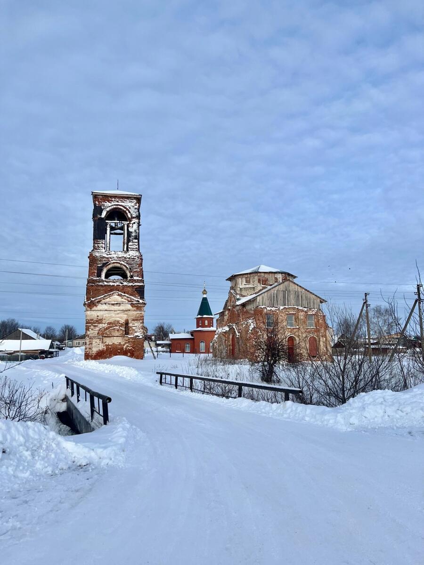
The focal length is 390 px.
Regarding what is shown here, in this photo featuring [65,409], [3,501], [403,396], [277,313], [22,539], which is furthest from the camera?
[277,313]

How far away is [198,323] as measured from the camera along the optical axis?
6881 centimetres

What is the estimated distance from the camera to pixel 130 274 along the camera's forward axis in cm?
3844

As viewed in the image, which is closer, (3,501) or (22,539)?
(22,539)

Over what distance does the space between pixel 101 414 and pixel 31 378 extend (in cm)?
1656

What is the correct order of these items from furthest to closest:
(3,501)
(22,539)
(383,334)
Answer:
(383,334) → (3,501) → (22,539)

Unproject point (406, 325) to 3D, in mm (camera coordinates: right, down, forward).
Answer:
(6297, 1381, 12734)

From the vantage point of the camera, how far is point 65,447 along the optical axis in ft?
19.5

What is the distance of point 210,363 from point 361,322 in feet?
54.4

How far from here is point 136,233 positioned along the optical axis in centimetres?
3925

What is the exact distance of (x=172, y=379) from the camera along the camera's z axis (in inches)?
834

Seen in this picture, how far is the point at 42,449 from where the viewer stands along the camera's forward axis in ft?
19.0

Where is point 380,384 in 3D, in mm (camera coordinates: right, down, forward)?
(5119, 3100, 11945)

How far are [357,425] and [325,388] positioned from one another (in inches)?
187

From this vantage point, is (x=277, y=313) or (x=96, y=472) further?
(x=277, y=313)

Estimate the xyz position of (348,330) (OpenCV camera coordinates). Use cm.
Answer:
(470, 166, 1355)

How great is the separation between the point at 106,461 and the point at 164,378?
608 inches

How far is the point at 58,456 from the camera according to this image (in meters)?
5.75

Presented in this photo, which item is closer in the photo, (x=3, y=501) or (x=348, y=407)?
(x=3, y=501)

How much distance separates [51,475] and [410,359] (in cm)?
1142

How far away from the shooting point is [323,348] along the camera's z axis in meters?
36.6

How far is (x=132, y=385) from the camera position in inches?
712

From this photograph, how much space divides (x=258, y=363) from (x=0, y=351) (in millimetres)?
55206
